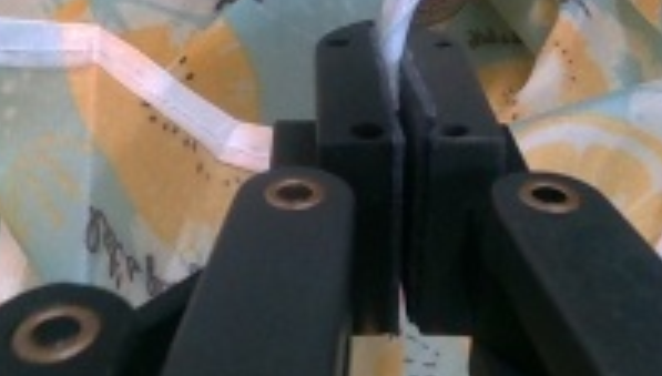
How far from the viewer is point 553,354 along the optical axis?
6.2 cm

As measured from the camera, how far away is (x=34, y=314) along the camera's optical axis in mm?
63

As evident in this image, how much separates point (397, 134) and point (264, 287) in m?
0.03

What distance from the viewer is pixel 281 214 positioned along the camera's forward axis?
0.07 meters

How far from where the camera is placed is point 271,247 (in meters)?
0.07

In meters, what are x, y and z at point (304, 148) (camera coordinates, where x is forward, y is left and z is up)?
(0.094, 0.003, 0.005)

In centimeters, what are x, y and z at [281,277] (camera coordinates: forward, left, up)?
(6.4, 0.4, -0.8)

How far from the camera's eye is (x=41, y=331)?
6.2cm

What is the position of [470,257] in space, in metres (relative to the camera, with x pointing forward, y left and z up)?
(0.085, -0.016, -0.008)

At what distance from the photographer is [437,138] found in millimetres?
82

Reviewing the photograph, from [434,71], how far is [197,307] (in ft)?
0.17

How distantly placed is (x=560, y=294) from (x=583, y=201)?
0.02 m

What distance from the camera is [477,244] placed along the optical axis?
0.269 ft

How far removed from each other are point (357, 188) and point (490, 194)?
0.02 metres

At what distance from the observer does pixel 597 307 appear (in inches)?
2.37

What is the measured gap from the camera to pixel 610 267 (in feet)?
0.21

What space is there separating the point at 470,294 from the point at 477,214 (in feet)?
0.03
